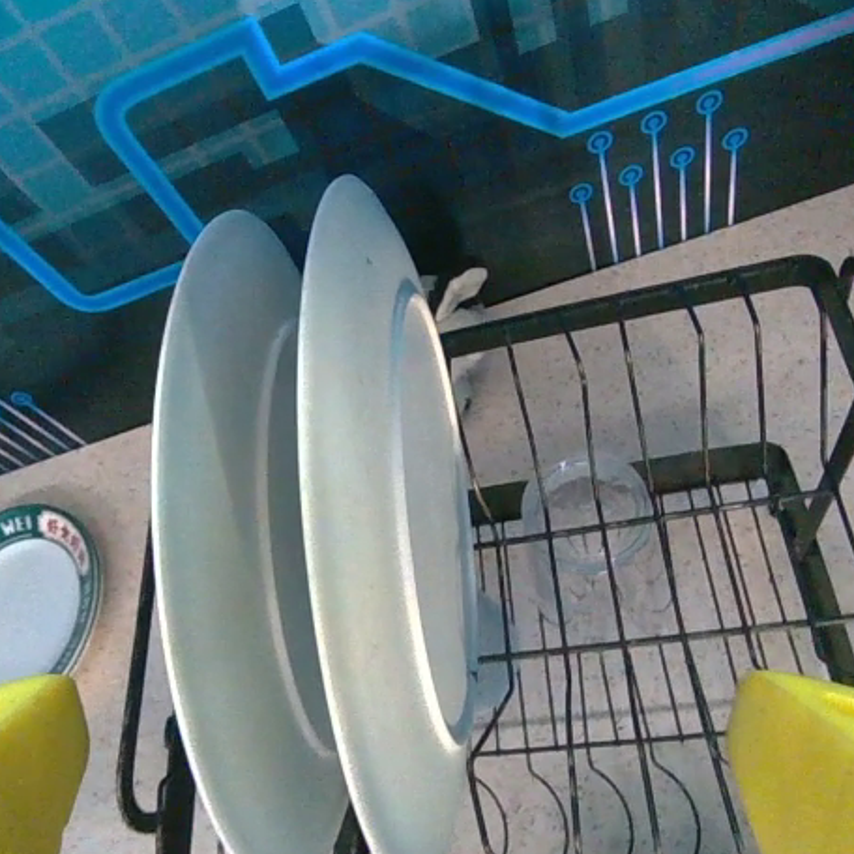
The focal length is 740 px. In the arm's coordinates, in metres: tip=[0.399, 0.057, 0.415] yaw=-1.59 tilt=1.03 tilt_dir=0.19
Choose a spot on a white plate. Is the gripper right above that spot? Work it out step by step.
White plate: at (235, 615)
Where the gripper would land: (629, 837)
Error right in the picture: about -0.055 m
Error up in the picture: about 0.031 m
Picture right, in the arm's axes = (cos(yaw), sin(yaw)) = (cos(-1.59), sin(-1.59)) = (-0.019, -1.000)
Picture up, in the arm's axes = (-sin(yaw), cos(yaw)) = (1.000, -0.019)
Move = error right * picture right + error up * picture up = -0.055 * (-0.019, -1.000) + 0.031 * (1.000, -0.019) = (0.032, 0.054) m
New position = tip + move = (0.399, 0.057) + (0.032, 0.054) = (0.431, 0.111) m
Length of the move = sqrt(0.032^2 + 0.054^2) = 0.063 m
Lined up (within 0.02 m)? 0.063 >= 0.02, so no
